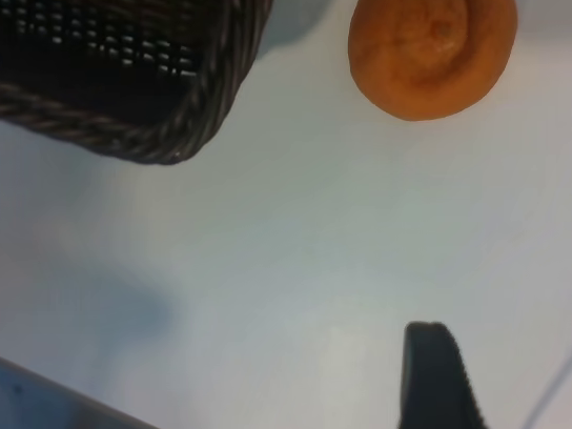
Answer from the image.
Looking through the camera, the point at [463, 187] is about 32.7 cm away.
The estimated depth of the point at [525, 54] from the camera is 31.1 cm.
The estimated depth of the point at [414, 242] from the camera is 33.7 cm.
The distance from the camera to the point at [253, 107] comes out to 35.0 cm.
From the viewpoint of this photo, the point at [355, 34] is 28.7 cm away.
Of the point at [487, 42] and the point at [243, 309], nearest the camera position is the point at [487, 42].
